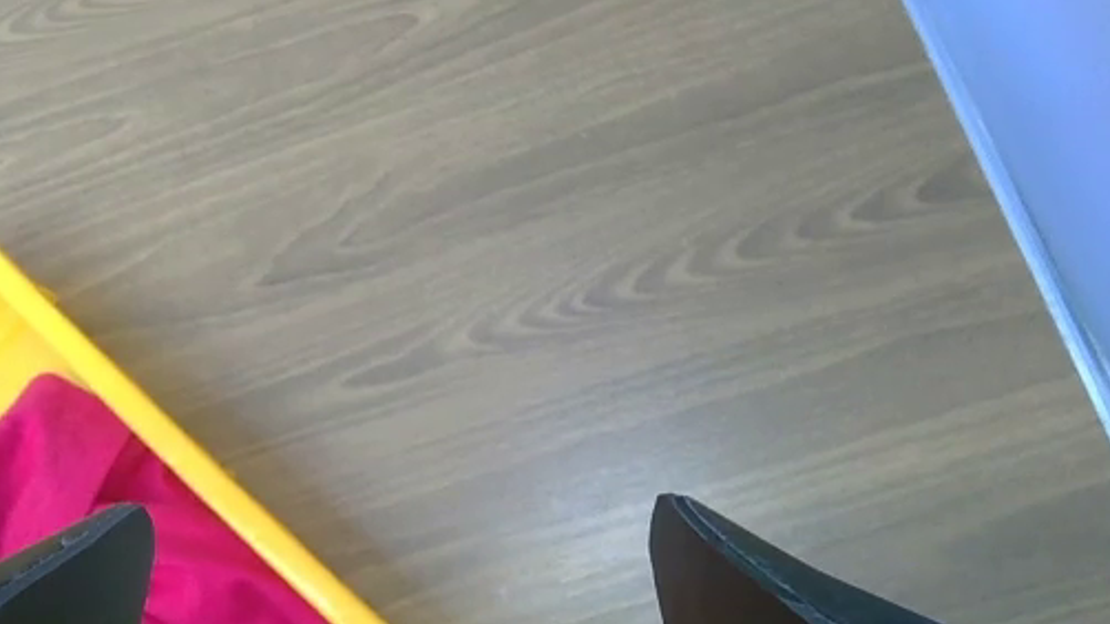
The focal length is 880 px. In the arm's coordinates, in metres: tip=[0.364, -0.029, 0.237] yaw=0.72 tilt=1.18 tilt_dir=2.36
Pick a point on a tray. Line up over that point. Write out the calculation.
Tray: pixel (270, 558)
Spot straight below the gripper: (500, 610)
Gap right in the image ~ -0.073 m
Gap up in the image ~ 0.014 m
Image right, in the arm's axes = (cos(yaw), sin(yaw)) = (cos(0.72), sin(0.72)) = (0.752, 0.659)
Image up, in the arm's axes = (-sin(yaw), cos(yaw)) = (-0.659, 0.752)
Move = gap right * image right + gap up * image up = -0.073 * (0.752, 0.659) + 0.014 * (-0.659, 0.752) = (-0.064, -0.038) m
Goal = tip + move = (0.364, -0.029) + (-0.064, -0.038) = (0.300, -0.067) m
Length of the move = sqrt((-0.064)**2 + (-0.038)**2) = 0.074 m
Already lined up (within 0.02 m)? 0.074 >= 0.02, so no
